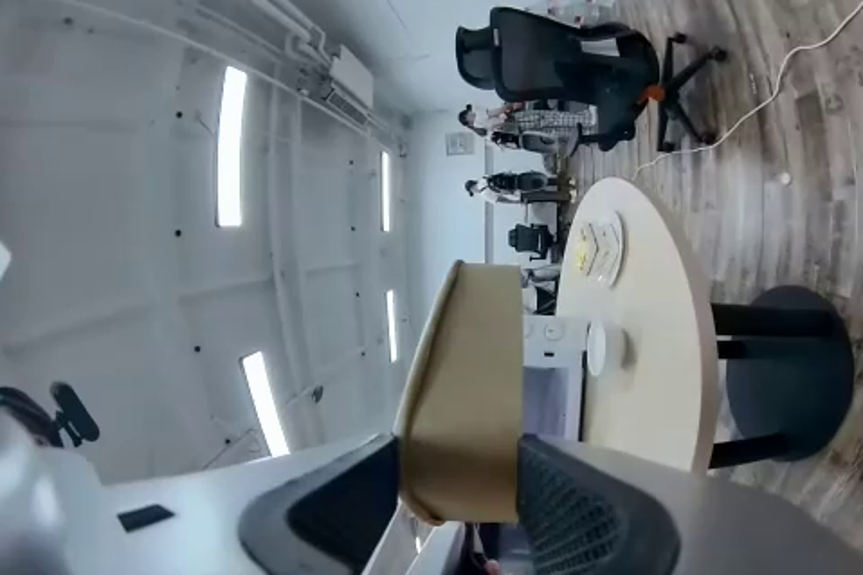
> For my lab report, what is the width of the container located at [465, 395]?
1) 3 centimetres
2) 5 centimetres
2)
